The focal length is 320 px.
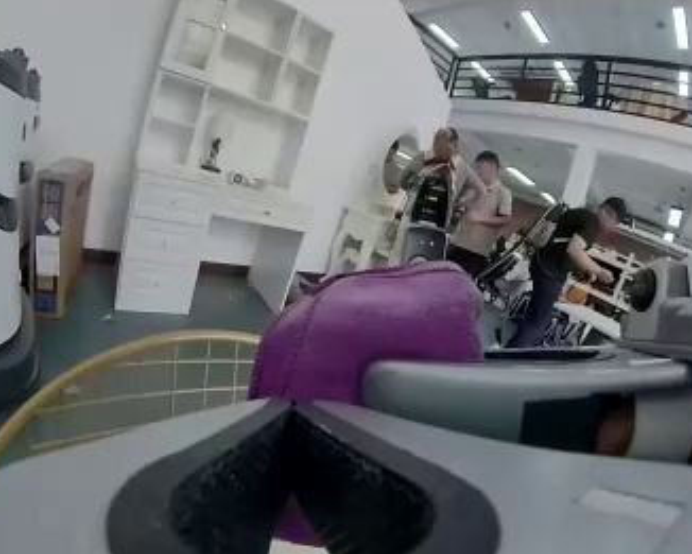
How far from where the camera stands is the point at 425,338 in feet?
0.393

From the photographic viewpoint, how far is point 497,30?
428.0 cm

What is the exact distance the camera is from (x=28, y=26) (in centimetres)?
85.0

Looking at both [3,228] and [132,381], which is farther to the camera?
[132,381]

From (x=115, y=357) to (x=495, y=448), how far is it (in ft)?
1.039

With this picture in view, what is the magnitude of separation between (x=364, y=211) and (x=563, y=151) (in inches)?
148.51

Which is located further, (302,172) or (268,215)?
(302,172)

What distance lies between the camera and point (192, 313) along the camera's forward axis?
1.652 m

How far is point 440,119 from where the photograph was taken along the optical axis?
3040 millimetres

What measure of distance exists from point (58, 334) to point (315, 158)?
1.966m

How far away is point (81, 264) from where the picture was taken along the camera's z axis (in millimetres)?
1508

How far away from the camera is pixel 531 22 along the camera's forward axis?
3836 millimetres

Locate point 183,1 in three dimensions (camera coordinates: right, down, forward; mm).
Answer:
(-792, -1447, 1176)

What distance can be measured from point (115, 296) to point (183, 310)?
0.389 meters

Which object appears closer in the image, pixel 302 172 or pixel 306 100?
pixel 306 100

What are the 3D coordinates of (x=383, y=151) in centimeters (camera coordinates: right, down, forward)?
(34.6, -108.2, 269.4)

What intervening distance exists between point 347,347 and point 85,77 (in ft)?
6.657

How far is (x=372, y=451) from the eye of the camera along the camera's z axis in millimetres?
77

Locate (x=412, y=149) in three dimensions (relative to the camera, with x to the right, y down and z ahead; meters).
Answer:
(0.648, -1.169, 2.871)

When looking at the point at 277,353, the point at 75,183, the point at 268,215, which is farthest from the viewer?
the point at 268,215

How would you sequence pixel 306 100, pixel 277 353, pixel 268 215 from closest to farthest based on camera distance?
pixel 277 353 → pixel 268 215 → pixel 306 100

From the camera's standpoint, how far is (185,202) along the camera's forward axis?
135.2 centimetres

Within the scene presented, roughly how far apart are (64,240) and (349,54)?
2209 millimetres
